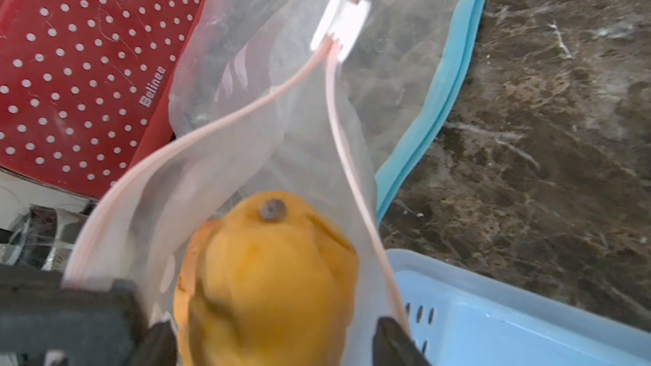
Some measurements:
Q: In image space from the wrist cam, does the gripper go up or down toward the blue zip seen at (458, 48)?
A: up
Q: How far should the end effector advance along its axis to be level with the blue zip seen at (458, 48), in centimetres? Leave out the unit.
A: 17.1
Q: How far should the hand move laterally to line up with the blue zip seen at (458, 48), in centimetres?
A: 11.8 to the right
